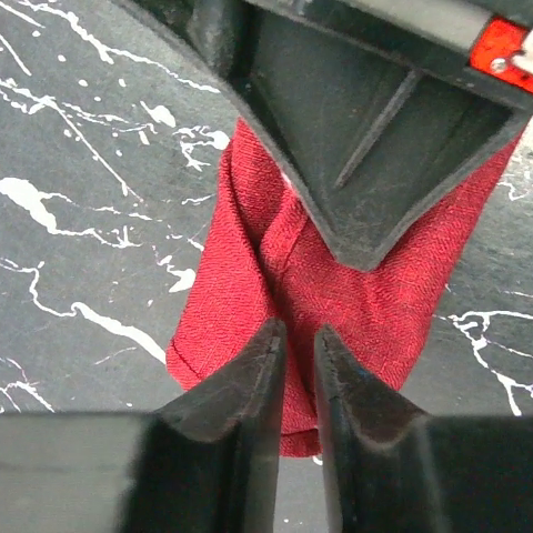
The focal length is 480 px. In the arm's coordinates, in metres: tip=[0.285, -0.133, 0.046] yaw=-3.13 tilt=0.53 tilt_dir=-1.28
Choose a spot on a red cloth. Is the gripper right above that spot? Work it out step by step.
Red cloth: at (270, 274)
Where the gripper would land: (302, 316)
Gap right in the picture ≈ -0.010 m
Gap up in the picture ≈ 0.014 m
Picture right, in the arm's axes = (cos(yaw), sin(yaw)) = (cos(-3.13), sin(-3.13)) = (-1.000, -0.012)
Picture up, in the arm's axes = (-sin(yaw), cos(yaw)) = (0.012, -1.000)
Move = gap right * picture right + gap up * picture up = -0.010 * (-1.000, -0.012) + 0.014 * (0.012, -1.000) = (0.010, -0.014) m
Target = tip + move = (0.285, -0.133) + (0.010, -0.014) = (0.295, -0.147) m
Length of the move = sqrt(0.010^2 + (-0.014)^2) = 0.017 m
Lined up (within 0.02 m)? 0.017 < 0.02, so yes
